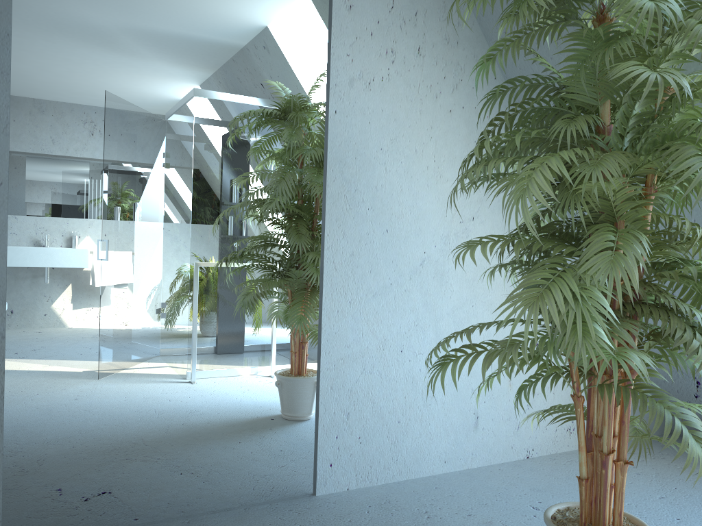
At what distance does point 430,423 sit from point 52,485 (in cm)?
150

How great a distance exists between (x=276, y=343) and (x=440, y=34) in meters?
1.50

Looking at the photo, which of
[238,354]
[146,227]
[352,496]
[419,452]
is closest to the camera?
[146,227]

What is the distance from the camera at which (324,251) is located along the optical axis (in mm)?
2417

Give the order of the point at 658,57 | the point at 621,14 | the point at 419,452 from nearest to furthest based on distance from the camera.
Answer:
the point at 621,14 → the point at 658,57 → the point at 419,452

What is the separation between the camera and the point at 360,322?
2.51 meters

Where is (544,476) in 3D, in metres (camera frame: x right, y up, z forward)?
(0.87, -0.96, 2.74)

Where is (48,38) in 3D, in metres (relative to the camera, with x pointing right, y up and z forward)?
(-0.97, 0.72, 1.95)

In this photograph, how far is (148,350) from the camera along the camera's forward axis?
2.13 metres

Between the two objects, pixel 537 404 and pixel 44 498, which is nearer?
pixel 44 498

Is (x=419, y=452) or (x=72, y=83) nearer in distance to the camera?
(x=72, y=83)

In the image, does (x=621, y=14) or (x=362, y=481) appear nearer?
(x=621, y=14)

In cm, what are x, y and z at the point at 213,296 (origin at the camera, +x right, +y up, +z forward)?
(-50, -12, 223)

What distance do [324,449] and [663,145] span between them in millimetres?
1667

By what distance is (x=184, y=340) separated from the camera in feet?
7.17

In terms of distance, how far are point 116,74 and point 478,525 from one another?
6.70 feet

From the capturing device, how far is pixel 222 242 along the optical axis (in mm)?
2240

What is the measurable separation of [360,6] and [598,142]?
1.28 m

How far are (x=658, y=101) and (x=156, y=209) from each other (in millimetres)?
1584

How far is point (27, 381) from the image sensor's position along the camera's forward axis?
77.1 inches

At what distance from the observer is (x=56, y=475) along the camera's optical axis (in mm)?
2009

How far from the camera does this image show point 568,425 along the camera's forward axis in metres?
3.10

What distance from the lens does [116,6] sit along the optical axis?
2.04 m
